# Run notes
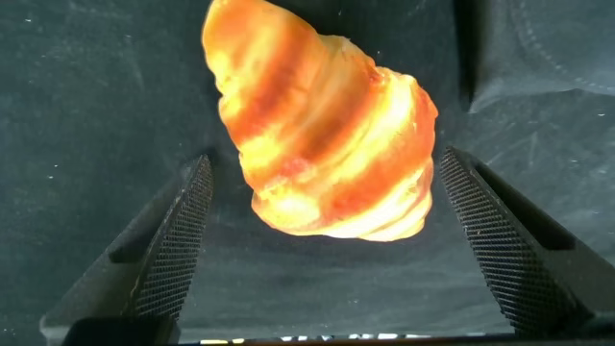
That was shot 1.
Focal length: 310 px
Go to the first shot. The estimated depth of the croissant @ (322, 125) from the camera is 99 millimeters.
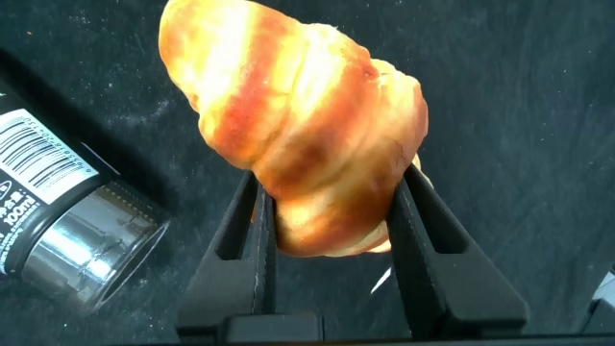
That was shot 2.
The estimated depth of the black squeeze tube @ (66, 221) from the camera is 104 millimeters.
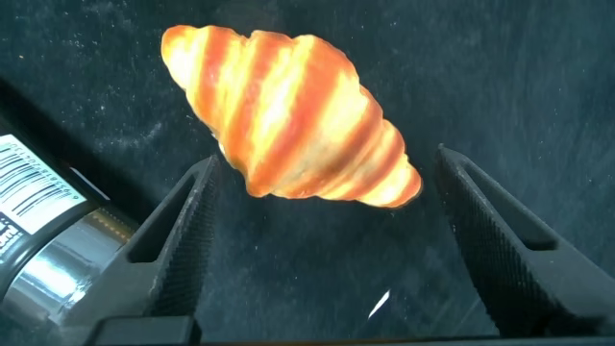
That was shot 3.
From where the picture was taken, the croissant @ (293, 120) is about 130 millimeters away.
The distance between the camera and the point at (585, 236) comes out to 274 millimeters.
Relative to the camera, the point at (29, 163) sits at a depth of 110 millimeters.
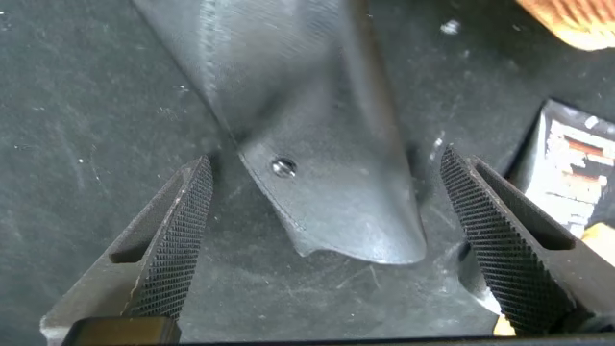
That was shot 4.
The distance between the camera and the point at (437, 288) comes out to 250 millimeters.
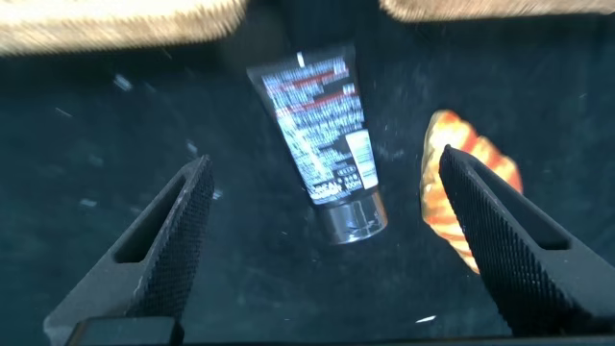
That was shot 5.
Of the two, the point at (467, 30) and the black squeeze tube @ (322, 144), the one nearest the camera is the black squeeze tube @ (322, 144).
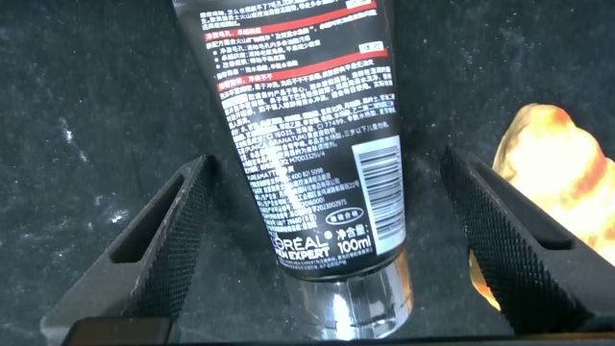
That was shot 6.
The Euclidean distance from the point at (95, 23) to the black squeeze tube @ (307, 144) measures 82 millimeters.
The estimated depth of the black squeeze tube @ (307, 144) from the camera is 99 millimeters.
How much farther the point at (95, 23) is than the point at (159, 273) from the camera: 25 millimeters.
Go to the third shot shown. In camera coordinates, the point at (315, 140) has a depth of 134 millimeters.
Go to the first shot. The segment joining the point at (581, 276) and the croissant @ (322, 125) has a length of 73 millimeters.
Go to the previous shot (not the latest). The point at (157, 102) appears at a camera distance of 199 millimeters.
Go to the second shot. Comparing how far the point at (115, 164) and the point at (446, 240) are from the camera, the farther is the point at (115, 164).
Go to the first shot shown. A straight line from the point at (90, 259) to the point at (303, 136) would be 157 millimeters long.
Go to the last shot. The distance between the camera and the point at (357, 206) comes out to 100 millimeters.
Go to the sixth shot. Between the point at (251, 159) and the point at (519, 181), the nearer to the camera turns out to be the point at (251, 159).
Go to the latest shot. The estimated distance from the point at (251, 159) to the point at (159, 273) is 43 millimeters.
